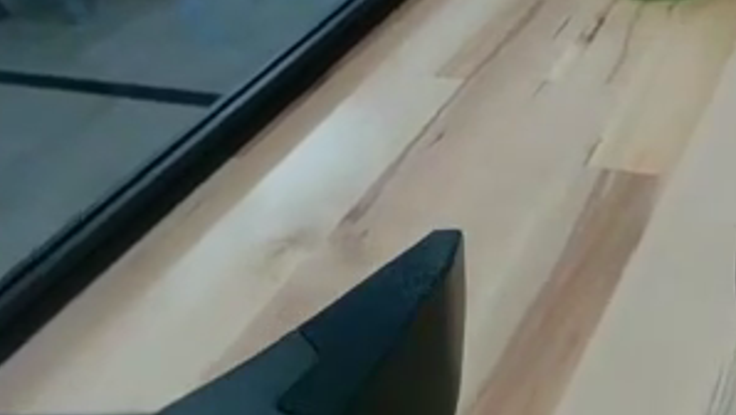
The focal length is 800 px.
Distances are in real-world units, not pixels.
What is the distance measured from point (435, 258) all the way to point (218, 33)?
2876mm

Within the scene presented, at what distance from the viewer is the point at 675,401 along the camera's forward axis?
0.770ft

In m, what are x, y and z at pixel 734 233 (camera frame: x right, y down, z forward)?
(0.133, 0.010, 0.275)

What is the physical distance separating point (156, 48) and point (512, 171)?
2747mm

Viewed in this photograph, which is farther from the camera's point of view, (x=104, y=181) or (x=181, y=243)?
(x=104, y=181)

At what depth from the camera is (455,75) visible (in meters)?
0.428

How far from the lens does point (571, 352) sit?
26.2cm

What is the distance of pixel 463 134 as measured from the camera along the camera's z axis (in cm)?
38.1

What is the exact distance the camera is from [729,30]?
1.223ft

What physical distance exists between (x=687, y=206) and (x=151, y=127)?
2302 millimetres

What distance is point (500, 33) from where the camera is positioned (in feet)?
1.467

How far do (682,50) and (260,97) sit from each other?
22.7 cm

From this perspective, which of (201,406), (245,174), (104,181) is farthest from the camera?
(104,181)

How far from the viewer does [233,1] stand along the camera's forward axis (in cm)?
305.9

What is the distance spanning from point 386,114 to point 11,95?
286.0 centimetres

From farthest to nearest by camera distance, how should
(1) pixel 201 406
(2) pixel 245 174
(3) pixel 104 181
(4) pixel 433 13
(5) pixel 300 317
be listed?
(3) pixel 104 181 → (4) pixel 433 13 → (2) pixel 245 174 → (5) pixel 300 317 → (1) pixel 201 406

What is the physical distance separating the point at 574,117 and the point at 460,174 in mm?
60

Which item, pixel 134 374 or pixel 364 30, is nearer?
pixel 134 374

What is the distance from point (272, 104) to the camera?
1.488ft

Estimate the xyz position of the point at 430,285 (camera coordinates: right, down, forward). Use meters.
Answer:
(0.007, 0.008, 0.088)

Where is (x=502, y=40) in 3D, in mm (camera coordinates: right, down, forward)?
(76, -94, 441)

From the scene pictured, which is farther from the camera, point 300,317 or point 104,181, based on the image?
point 104,181

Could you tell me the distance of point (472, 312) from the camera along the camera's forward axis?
292mm
